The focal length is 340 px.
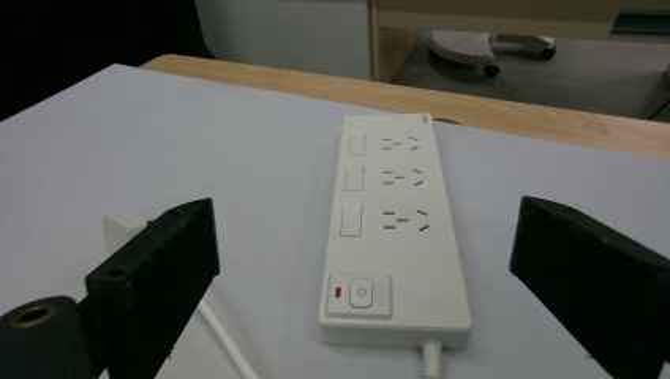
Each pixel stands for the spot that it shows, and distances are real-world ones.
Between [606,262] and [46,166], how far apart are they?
48.7 cm

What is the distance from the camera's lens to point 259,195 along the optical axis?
1.011ft

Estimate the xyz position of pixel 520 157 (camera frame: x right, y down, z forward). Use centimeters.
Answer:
(16.7, -2.9, 30.7)

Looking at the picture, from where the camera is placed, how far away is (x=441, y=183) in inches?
10.23

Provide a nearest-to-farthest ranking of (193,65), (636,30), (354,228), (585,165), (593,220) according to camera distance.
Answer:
1. (593,220)
2. (354,228)
3. (585,165)
4. (193,65)
5. (636,30)

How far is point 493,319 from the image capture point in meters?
0.207

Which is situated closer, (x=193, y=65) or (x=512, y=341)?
(x=512, y=341)

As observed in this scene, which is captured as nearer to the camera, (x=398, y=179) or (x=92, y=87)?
(x=398, y=179)

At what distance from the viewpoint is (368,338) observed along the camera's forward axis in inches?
7.70

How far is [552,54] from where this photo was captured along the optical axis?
169.5 centimetres

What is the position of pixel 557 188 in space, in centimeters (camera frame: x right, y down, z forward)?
(18.0, 0.0, 27.6)

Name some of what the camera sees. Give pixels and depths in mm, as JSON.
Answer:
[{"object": "strip", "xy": [395, 229], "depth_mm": 233}]

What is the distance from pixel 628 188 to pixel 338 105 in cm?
28.0

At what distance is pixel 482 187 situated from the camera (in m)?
0.286

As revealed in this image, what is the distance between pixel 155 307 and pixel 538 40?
6.866 feet

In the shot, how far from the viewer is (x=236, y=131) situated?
0.386m

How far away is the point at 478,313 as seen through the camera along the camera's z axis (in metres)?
0.210

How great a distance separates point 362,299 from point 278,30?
1.558 m
